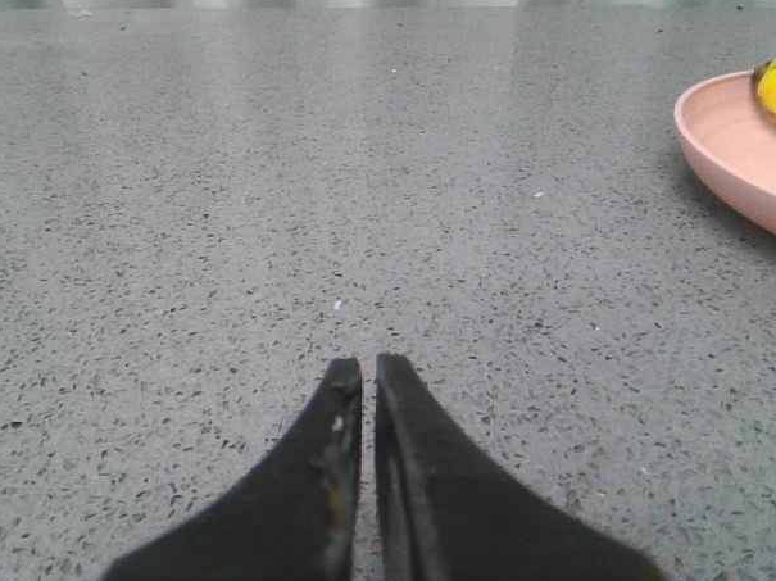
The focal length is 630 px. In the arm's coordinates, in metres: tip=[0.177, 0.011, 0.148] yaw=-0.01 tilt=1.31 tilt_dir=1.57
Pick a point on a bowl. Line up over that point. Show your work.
Bowl: at (726, 131)
Where the gripper would land: (361, 571)
Offset right in the picture ≈ 0.183 m
Offset up in the picture ≈ 0.222 m
Picture right, in the arm's axes = (cos(yaw), sin(yaw)) = (cos(-0.01), sin(-0.01)) = (1.000, -0.010)
Picture up, in the arm's axes = (-sin(yaw), cos(yaw)) = (0.010, 1.000)
Move = offset right * picture right + offset up * picture up = 0.183 * (1.000, -0.010) + 0.222 * (0.010, 1.000) = (0.185, 0.220) m
New position = tip + move = (0.177, 0.011) + (0.185, 0.220) = (0.362, 0.231) m
Distance to move = sqrt(0.185^2 + 0.220^2) = 0.287 m
Lined up already (within 0.02 m)? 0.287 >= 0.02, so no
